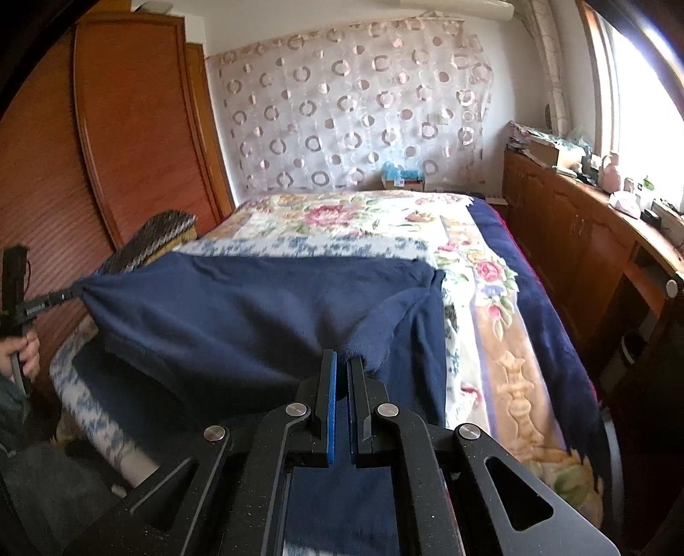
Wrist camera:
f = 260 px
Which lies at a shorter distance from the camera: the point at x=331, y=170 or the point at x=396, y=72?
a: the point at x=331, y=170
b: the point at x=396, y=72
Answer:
b
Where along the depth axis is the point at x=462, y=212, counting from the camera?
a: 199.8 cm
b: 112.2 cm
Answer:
b
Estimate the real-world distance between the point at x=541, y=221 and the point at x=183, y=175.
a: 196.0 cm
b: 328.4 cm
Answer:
a
